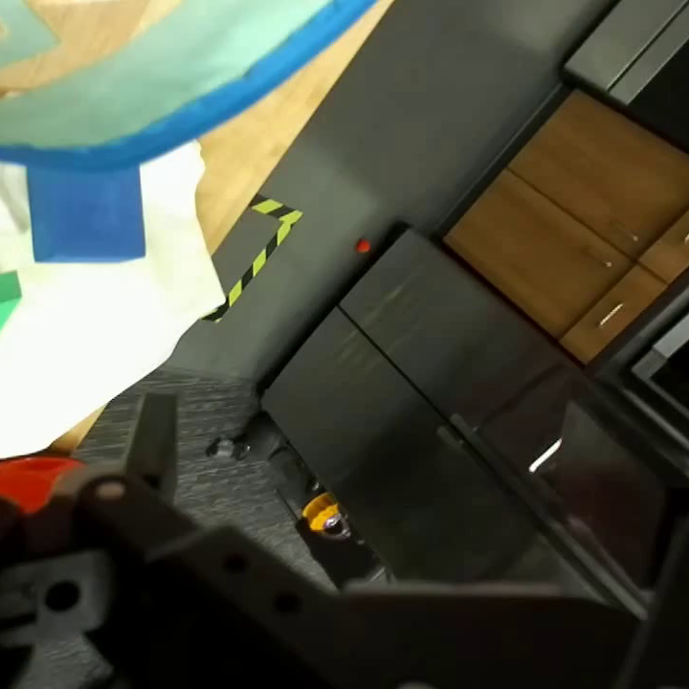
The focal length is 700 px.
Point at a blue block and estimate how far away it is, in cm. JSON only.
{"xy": [86, 209], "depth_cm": 53.6}
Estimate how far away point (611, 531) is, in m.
0.14
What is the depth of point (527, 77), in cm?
253.5
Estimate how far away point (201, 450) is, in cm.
319.9
